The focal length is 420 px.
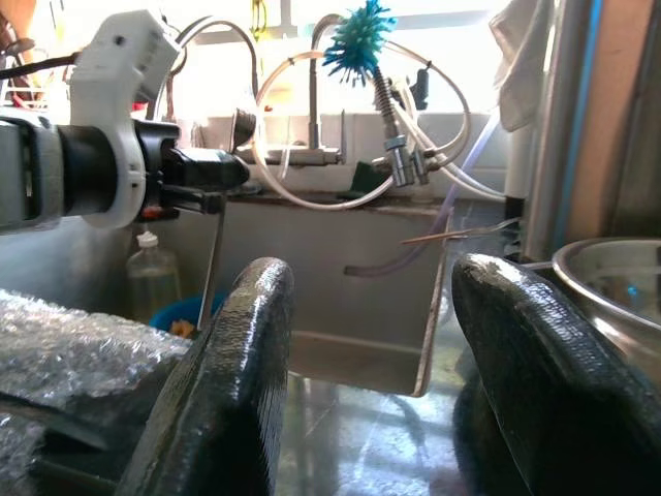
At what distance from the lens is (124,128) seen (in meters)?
0.226

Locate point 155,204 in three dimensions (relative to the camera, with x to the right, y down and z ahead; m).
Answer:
(-0.106, -0.024, 0.246)

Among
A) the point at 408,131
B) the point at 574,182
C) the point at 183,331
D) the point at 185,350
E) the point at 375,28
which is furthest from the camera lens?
the point at 183,331

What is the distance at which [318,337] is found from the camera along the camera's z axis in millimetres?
669

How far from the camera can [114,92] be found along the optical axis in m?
0.223

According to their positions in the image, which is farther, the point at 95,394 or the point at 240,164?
the point at 240,164

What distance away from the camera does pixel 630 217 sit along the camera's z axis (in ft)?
0.955

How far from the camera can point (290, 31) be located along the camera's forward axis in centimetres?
65.3

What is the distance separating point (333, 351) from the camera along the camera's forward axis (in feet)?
2.072

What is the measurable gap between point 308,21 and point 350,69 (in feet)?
0.890

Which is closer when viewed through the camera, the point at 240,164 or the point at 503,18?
the point at 240,164

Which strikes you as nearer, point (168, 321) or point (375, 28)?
point (375, 28)

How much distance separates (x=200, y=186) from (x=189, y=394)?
0.235 m

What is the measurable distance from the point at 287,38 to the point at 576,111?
501mm

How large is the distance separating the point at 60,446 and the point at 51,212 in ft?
0.350

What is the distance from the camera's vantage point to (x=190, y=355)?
0.064 m

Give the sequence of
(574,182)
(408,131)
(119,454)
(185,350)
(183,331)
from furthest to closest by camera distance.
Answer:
(183,331) > (408,131) > (574,182) > (185,350) > (119,454)

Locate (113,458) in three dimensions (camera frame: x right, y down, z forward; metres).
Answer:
(-0.085, 0.084, 0.160)

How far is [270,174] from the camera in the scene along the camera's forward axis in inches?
24.71

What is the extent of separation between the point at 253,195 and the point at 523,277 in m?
0.610

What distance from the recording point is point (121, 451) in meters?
0.162

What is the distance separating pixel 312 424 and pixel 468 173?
0.474 m

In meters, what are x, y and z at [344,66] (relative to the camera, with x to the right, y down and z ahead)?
(0.014, -0.188, 0.433)
